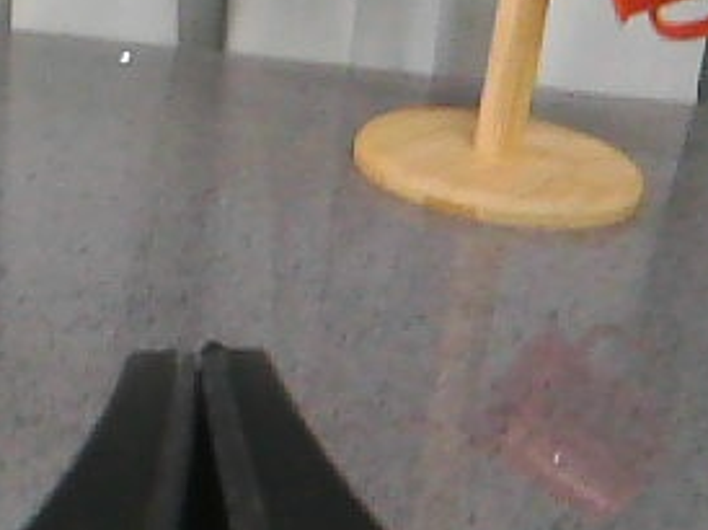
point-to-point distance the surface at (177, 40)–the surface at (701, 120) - 31 centimetres
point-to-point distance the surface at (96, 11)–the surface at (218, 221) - 30 centimetres
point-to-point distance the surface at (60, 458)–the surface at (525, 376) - 16 centimetres
